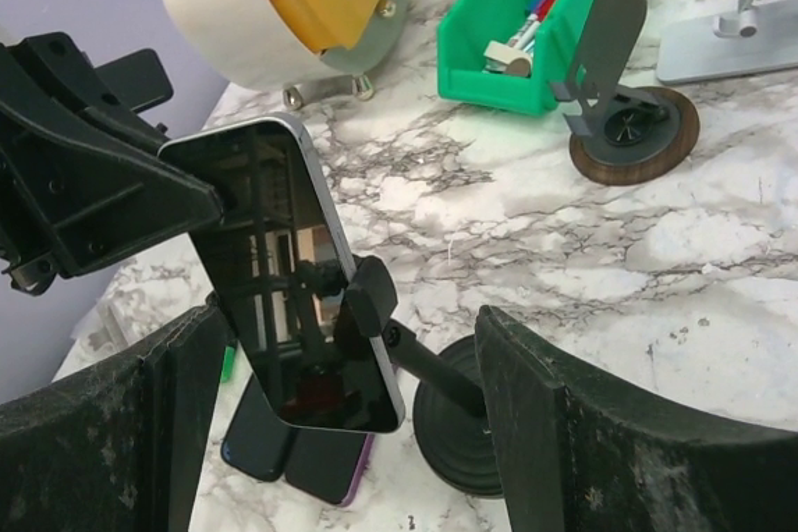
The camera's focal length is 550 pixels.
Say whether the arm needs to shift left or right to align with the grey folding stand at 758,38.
I'm going with right.
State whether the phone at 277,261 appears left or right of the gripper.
Hmm, left.
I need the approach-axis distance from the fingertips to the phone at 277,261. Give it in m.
The phone at 277,261: 0.054 metres.
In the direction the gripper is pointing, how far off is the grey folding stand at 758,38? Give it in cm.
The grey folding stand at 758,38 is 29.7 centimetres ahead.
